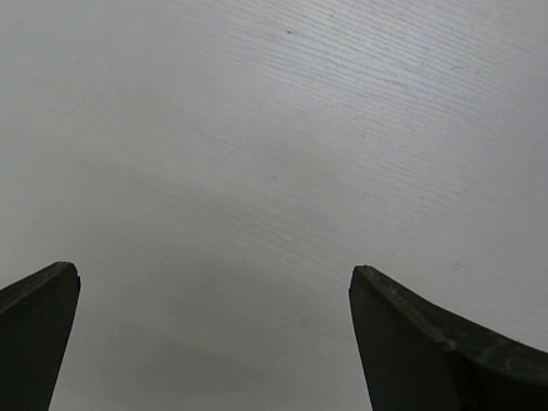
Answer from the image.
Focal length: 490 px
Q1. The point at (x=58, y=316) vs the point at (x=430, y=341): how much deeper into the scene is the first? In m, please.
A1. Approximately 0.036 m.

Q2. distance between the point at (x=58, y=316) and the point at (x=136, y=140)? In m, please.
A2. Approximately 0.184 m.

Q3. Estimate the distance from the camera to the point at (x=136, y=140). In m, please.
A3. Roughly 0.298 m.

Q4. More than 0.6 m between the camera and the point at (x=546, y=74)? (Y/N)
A4. N

Q5. Can you measure the point at (x=546, y=74) to the point at (x=430, y=341)? In m, please.
A5. Around 0.255 m, point to point.

